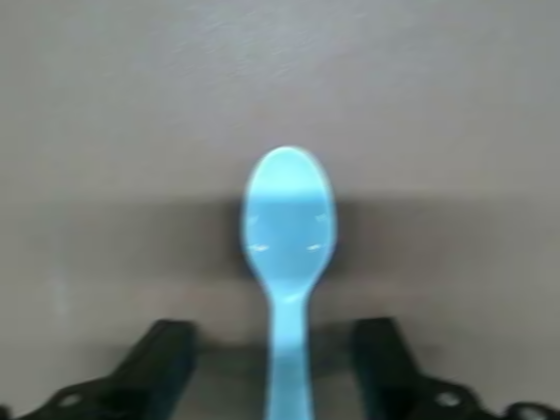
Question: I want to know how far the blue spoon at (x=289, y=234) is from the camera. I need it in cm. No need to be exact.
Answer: 14

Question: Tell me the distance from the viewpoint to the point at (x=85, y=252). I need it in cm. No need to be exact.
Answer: 15

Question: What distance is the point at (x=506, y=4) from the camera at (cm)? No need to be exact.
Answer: 13

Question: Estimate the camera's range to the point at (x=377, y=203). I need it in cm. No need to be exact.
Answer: 14

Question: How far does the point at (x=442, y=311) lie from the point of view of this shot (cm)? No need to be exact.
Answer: 15

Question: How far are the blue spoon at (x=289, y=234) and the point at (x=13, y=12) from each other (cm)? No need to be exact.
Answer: 12

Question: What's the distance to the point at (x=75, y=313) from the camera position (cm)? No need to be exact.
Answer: 16

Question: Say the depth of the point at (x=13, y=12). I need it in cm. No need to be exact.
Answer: 14

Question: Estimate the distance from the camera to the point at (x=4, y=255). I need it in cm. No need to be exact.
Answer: 15

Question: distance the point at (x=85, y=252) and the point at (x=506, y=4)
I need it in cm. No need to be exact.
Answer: 17

